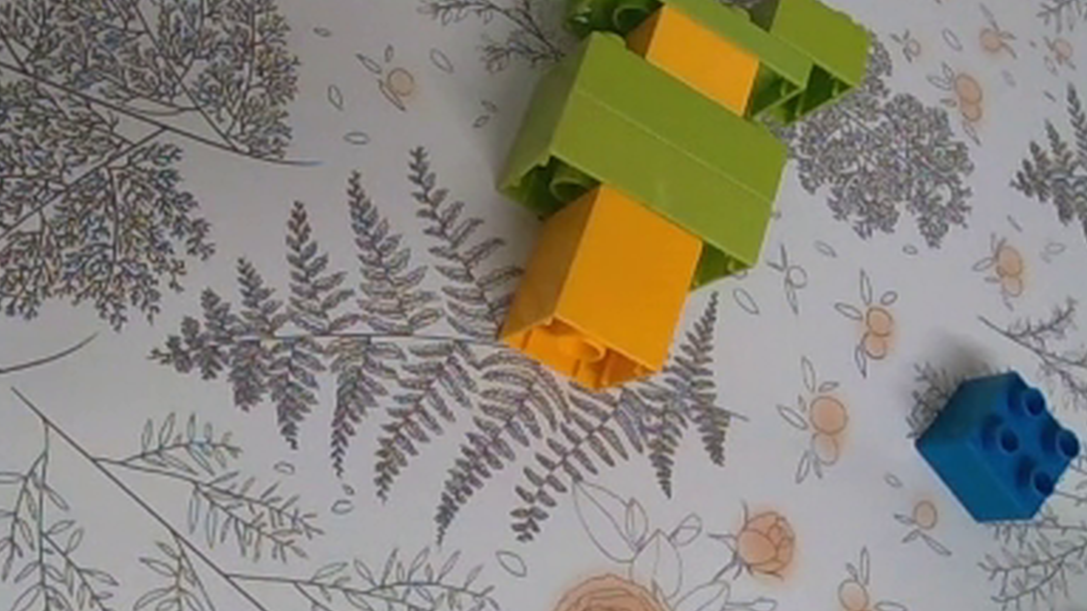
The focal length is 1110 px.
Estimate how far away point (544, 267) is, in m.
0.282
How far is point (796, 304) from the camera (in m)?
0.325
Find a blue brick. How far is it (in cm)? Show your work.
Location: (992, 445)
Edge pixels: (955, 394), (1044, 500)
Apparent span = √((1044 - 955)² + (500 - 394)²) = 138 px
Actual span ≈ 3.8 cm
Distance = focal length · actual span / apparent span = 1110 · 3.8 / 138 = 30.6 cm
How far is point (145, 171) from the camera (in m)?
0.269
